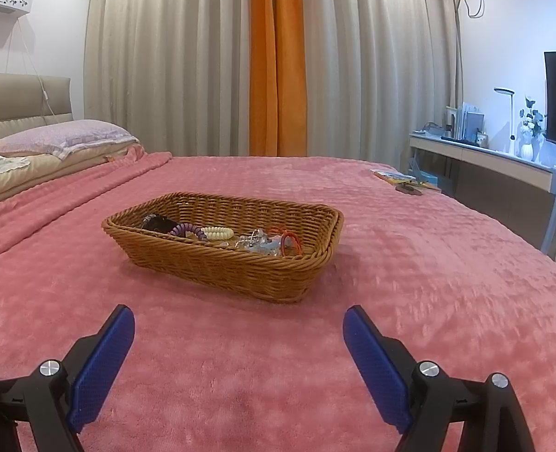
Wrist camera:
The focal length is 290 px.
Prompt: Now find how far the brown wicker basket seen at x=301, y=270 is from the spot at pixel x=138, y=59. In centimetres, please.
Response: about 226.4 centimetres

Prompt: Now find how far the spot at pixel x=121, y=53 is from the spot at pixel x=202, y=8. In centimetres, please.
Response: about 72.9 centimetres

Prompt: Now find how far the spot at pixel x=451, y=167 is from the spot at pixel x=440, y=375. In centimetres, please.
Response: about 252.4 centimetres

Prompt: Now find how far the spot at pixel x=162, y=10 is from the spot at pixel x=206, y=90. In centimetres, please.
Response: about 80.4 centimetres

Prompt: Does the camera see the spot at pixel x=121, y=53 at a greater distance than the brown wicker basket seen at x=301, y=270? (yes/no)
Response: yes

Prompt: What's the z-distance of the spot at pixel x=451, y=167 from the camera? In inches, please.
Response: about 81.4 inches

